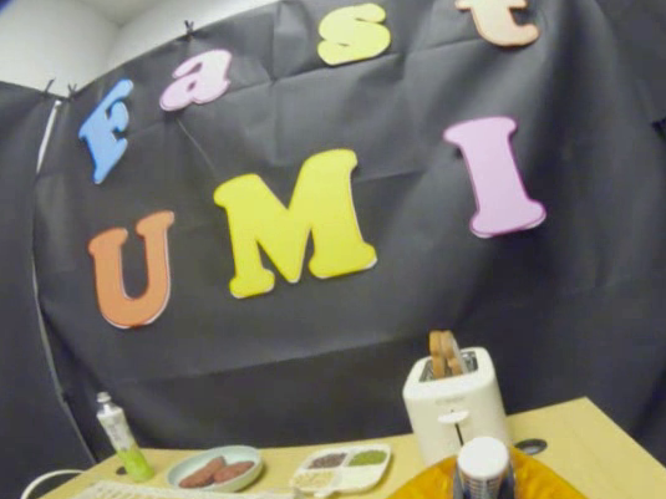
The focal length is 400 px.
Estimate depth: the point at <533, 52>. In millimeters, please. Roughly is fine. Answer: approx. 779 millimetres
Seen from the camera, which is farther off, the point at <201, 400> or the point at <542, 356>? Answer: the point at <201, 400>
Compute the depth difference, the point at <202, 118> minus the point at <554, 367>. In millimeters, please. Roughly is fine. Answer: approx. 290 millimetres
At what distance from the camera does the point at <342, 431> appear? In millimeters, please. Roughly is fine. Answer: approx. 751 millimetres
